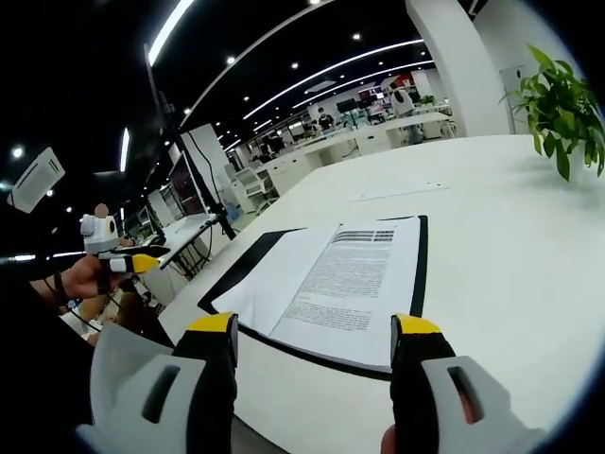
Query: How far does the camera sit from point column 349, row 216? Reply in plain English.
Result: 0.510 meters.
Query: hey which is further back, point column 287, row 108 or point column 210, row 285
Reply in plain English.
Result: Point column 287, row 108, I'd say.
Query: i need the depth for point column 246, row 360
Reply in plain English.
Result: 0.245 meters or so.
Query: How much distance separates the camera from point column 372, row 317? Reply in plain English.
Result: Approximately 0.225 meters.
